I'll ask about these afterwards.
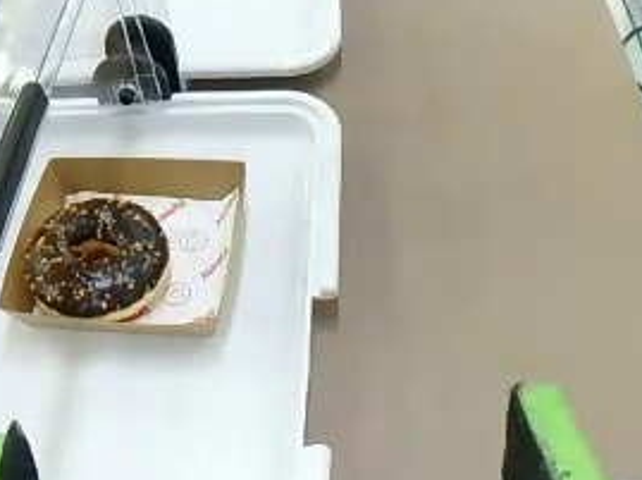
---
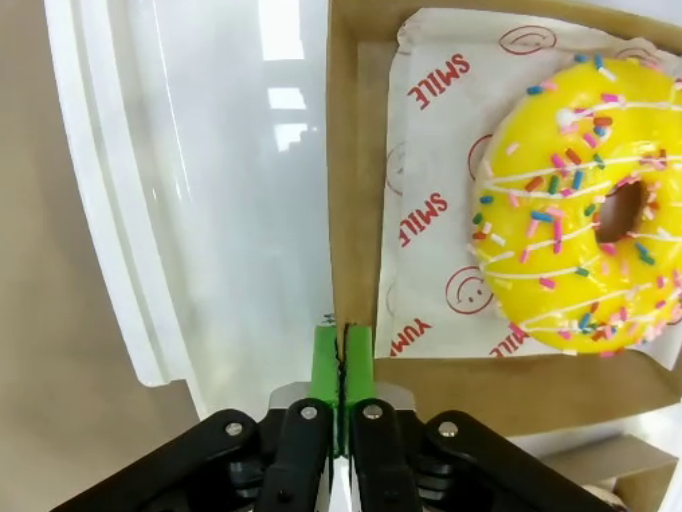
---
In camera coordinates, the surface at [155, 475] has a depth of 8.7 centimetres.
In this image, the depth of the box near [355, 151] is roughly 14.4 centimetres.
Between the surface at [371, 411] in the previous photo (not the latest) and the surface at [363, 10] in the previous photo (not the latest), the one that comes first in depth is the surface at [371, 411] in the previous photo (not the latest).
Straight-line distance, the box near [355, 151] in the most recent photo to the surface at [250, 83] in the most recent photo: 3.7 centimetres.
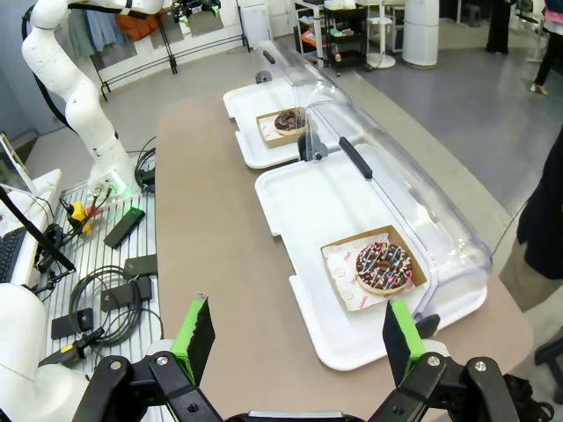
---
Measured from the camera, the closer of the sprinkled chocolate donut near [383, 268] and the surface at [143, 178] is the sprinkled chocolate donut near [383, 268].
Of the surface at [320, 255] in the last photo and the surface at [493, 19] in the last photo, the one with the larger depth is the surface at [493, 19] in the last photo.
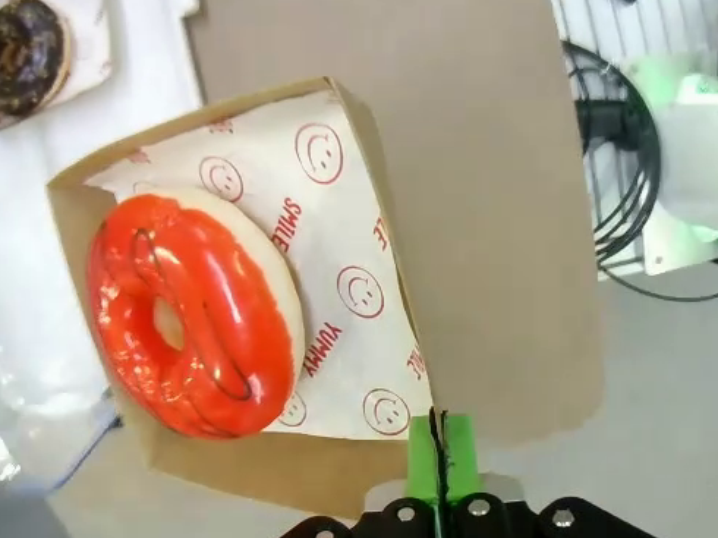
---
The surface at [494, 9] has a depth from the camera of 34.4 centimetres.
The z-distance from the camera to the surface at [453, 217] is 39.2 centimetres.
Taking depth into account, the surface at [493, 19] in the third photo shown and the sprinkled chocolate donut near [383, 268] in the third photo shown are 458.7 centimetres apart.
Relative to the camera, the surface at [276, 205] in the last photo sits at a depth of 16.8 centimetres.
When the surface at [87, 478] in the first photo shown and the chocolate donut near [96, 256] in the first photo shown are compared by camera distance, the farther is the chocolate donut near [96, 256] in the first photo shown.
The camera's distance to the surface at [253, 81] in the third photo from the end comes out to 13.5 centimetres.
